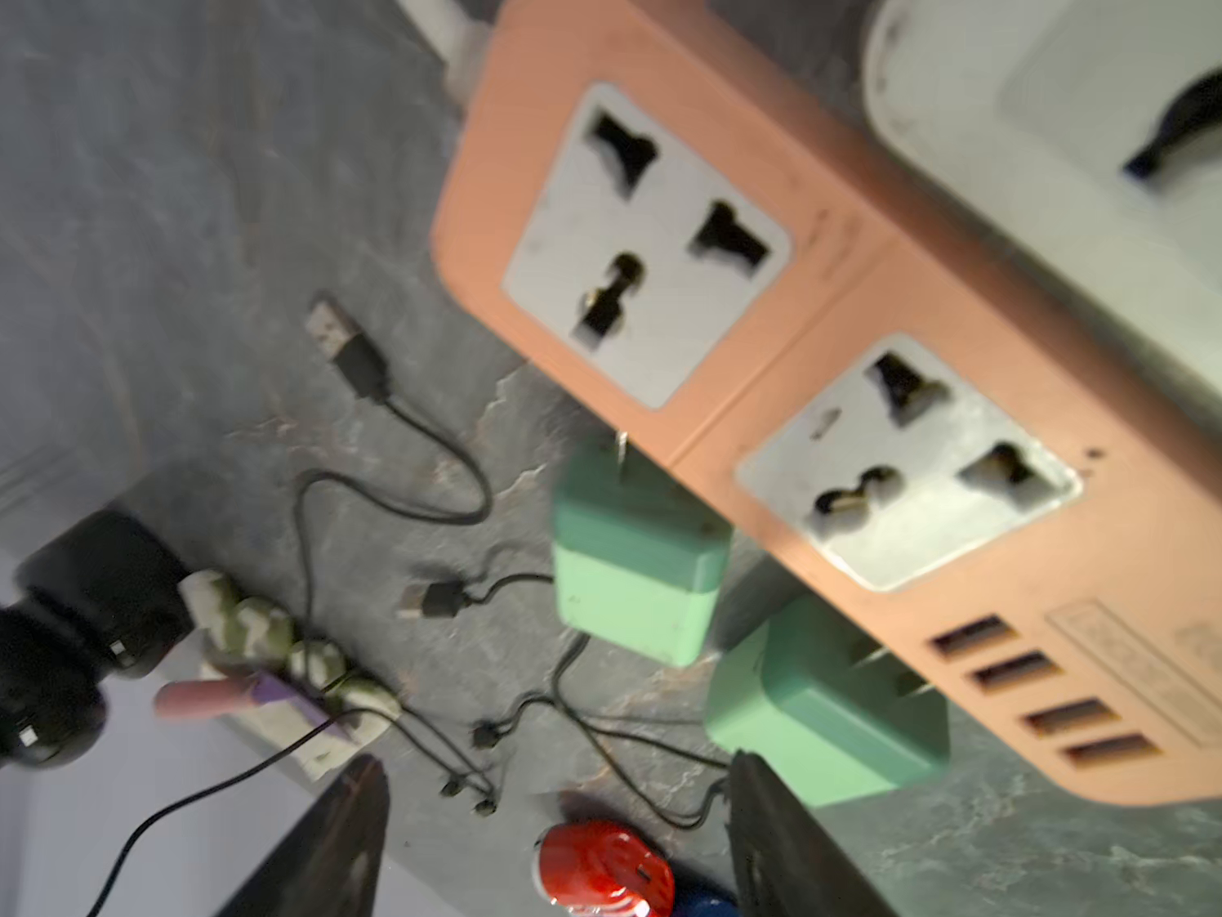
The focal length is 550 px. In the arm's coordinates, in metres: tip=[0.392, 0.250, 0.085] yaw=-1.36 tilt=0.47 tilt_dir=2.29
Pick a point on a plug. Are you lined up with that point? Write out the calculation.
Plug: pixel (337, 335)
Going straight down, the gripper lands at: (639, 580)
Offset right in the image ≈ -0.100 m
Offset up in the image ≈ 0.029 m
Image right, in the arm's axes = (cos(yaw), sin(yaw)) = (cos(-1.36), sin(-1.36)) = (0.209, -0.978)
Image up, in the arm's axes = (-sin(yaw), cos(yaw)) = (0.978, 0.209)
Move = offset right × image right + offset up × image up = -0.100 × (0.209, -0.978) + 0.029 × (0.978, 0.209) = (0.007, 0.104) m
Goal = tip + move = (0.392, 0.250) + (0.007, 0.104) = (0.399, 0.354) m
Distance to move = √(0.007² + 0.104²) = 0.104 m
Lined up (within 0.02 m)? 0.104 ≥ 0.02, so no
